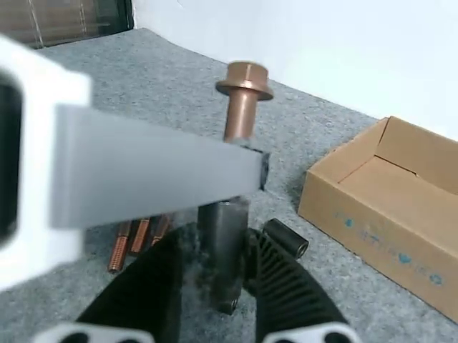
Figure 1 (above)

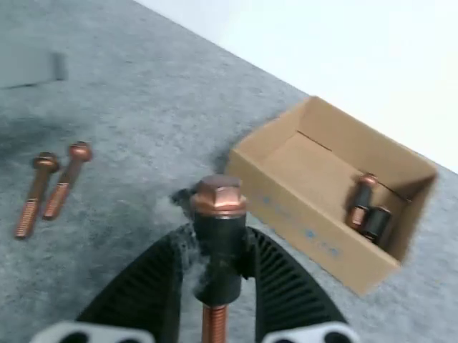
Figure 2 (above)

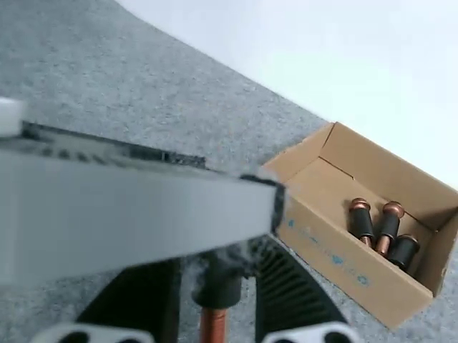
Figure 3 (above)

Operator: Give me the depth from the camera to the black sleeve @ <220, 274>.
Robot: Roughly 0.11 meters
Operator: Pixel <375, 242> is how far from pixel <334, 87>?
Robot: Roughly 0.25 meters
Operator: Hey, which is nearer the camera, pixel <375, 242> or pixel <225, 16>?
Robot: Pixel <375, 242>
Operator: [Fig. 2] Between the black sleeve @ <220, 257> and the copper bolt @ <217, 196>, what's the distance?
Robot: Roughly 0.02 meters
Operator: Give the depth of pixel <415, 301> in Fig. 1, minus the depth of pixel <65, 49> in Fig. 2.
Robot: -0.19 meters
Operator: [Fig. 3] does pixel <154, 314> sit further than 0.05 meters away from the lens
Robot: Yes
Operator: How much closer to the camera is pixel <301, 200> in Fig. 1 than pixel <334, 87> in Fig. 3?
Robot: 0.19 meters
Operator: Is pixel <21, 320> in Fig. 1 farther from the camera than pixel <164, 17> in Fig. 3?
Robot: No
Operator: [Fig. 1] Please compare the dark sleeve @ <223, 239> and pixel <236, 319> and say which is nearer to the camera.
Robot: The dark sleeve @ <223, 239>
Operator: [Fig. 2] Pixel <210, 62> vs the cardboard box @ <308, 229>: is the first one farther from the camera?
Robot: Yes
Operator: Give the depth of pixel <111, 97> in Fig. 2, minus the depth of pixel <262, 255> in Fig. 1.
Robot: 0.26 meters
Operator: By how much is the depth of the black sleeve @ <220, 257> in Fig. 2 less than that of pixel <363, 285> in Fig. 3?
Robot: 0.14 meters
